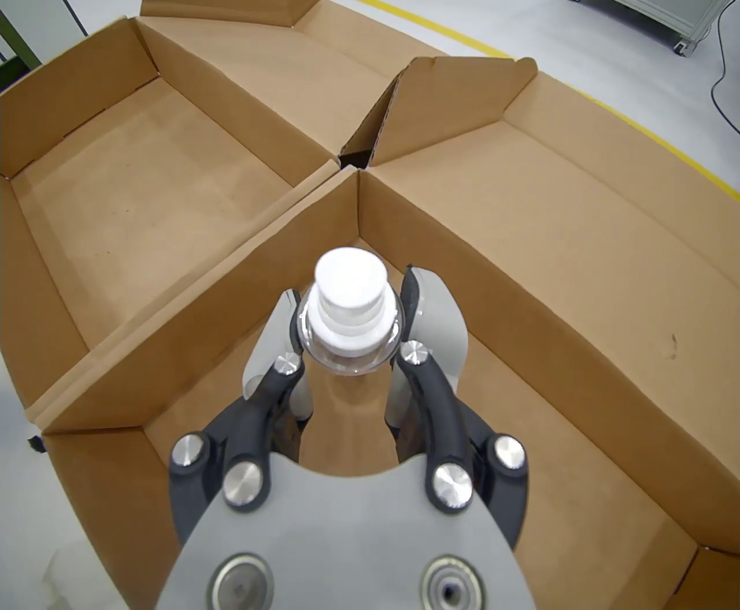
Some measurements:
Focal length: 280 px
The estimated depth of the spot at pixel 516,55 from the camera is 53.1 inches.
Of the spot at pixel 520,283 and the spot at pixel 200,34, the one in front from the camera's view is the spot at pixel 520,283.
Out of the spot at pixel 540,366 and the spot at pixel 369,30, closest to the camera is the spot at pixel 540,366.
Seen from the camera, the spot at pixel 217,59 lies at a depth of 8.5 inches.
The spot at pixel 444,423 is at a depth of 2.7 inches.
